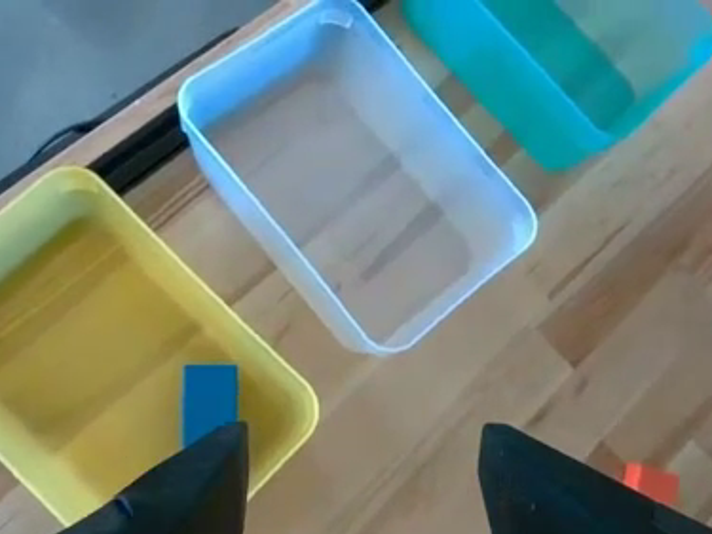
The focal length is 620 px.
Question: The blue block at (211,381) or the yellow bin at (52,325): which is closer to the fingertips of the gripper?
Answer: The blue block

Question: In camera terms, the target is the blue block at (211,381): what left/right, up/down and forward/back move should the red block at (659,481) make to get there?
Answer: 10.7 inches left / 2.6 inches up / 2.0 inches back

